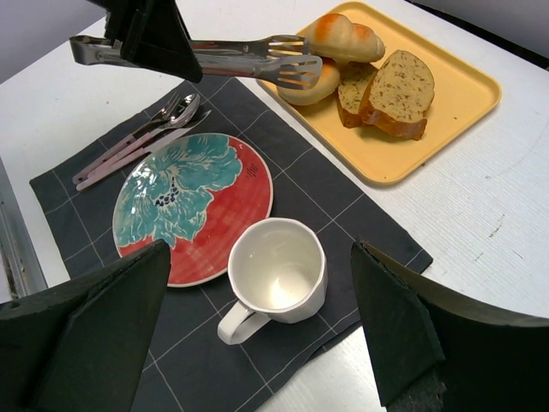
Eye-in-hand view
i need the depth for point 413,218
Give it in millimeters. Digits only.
392

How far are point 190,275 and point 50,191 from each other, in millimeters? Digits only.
305

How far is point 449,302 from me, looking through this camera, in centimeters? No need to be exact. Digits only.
9

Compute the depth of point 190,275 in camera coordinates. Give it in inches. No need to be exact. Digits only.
16

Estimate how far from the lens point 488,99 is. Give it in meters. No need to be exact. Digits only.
0.44

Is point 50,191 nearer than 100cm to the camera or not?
yep

